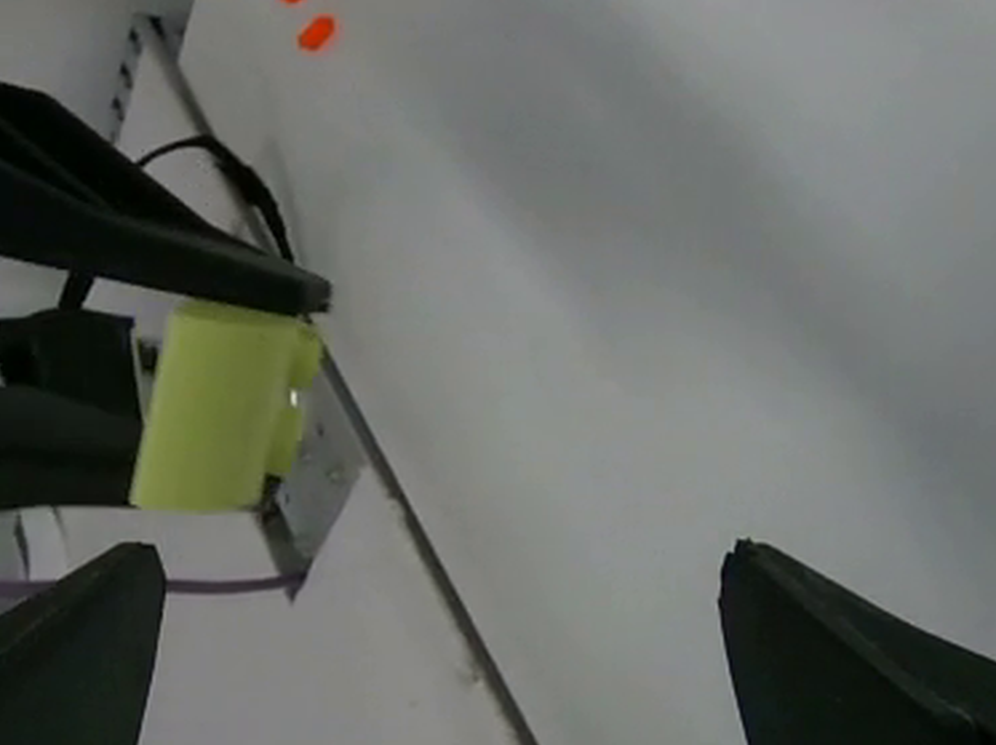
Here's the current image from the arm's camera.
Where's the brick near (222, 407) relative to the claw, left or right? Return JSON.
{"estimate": "left"}

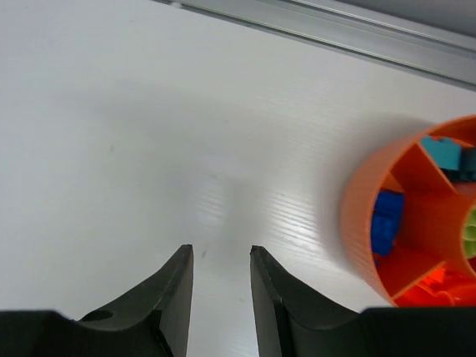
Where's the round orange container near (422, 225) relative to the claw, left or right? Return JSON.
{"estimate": "right"}

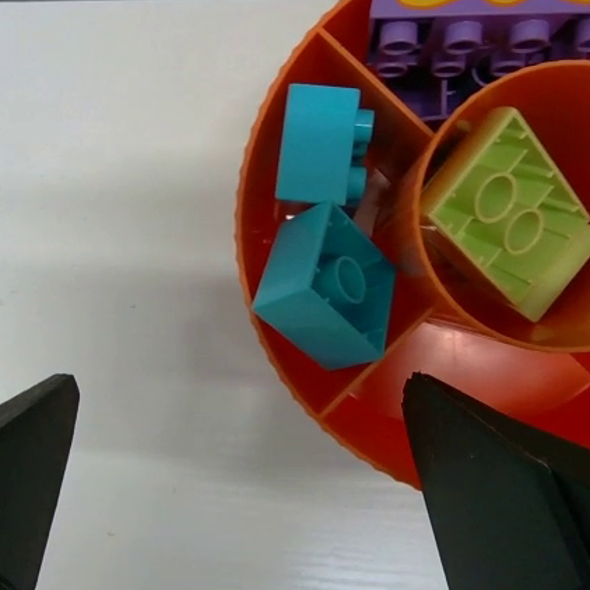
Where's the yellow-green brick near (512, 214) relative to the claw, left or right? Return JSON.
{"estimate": "right"}

